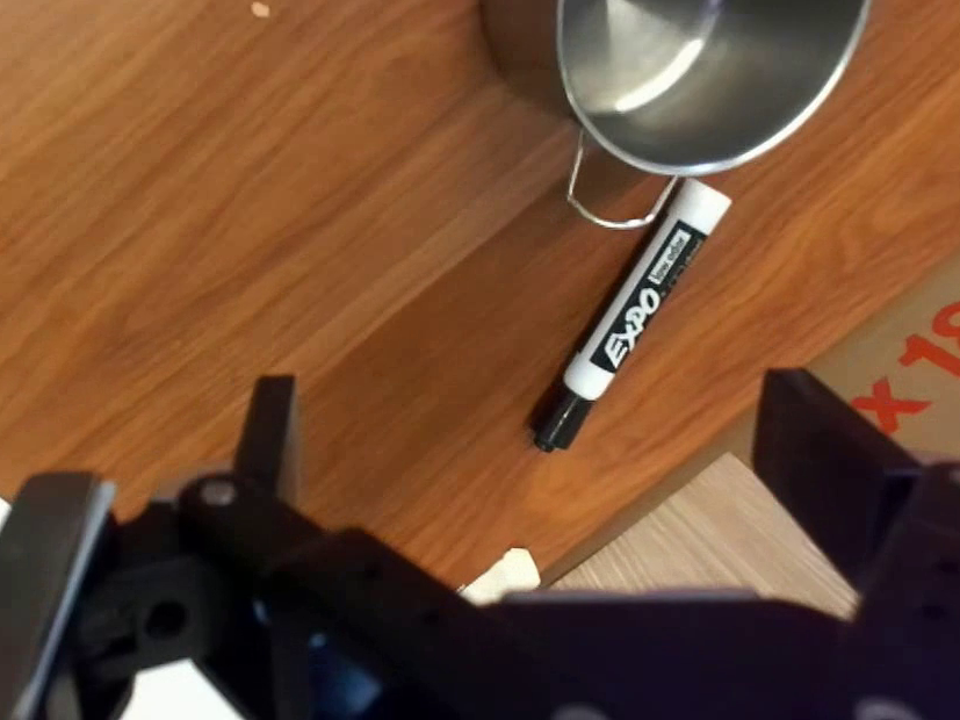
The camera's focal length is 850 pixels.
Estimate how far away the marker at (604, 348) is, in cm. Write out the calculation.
True size ≈ 12.1 cm
Opposite edges: (540, 448), (710, 187)
Apparent size = √((710 − 540)² + (448 − 187)²) = 311 px
Distance from the camera = focal length × true size ÷ apparent size = 850 × 12.1 ÷ 311 = 33.1 cm
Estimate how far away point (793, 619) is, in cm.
8.9
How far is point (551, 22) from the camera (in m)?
0.232
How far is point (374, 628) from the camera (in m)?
0.082
